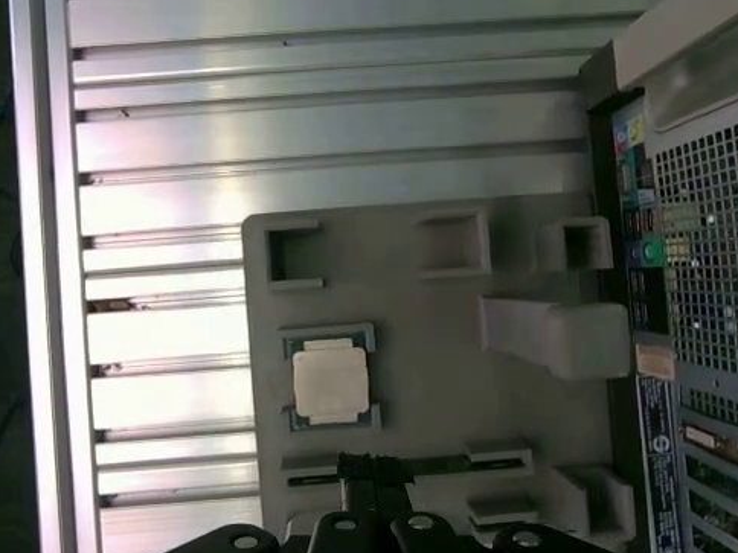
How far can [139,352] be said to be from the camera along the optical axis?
0.365 metres

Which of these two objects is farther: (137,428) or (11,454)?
(11,454)

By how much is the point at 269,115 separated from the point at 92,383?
0.198 m

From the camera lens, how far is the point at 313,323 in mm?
366

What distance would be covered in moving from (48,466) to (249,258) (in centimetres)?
17.6

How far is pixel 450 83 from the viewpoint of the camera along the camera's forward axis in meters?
0.379

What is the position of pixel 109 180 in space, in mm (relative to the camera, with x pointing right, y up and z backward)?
(-162, 60, -364)

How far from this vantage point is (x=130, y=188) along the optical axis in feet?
1.192

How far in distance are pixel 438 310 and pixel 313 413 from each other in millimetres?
97

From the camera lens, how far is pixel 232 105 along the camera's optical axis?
36.9cm

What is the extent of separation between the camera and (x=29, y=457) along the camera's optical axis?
3.772 ft

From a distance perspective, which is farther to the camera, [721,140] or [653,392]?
[653,392]

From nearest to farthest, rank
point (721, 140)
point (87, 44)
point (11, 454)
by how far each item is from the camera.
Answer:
point (721, 140)
point (87, 44)
point (11, 454)

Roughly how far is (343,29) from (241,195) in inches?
4.87

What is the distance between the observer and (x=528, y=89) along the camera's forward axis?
383mm

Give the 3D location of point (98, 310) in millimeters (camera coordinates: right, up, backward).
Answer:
(-168, -21, -365)

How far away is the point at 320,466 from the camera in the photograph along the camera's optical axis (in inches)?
13.63

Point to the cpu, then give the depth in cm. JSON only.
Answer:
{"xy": [333, 378], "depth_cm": 35.2}
